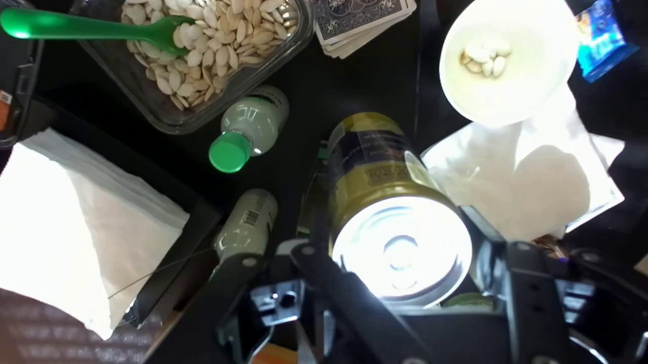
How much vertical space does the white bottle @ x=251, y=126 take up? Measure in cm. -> 16.5 cm
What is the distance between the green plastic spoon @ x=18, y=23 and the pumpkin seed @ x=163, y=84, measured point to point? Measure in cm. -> 11.2 cm
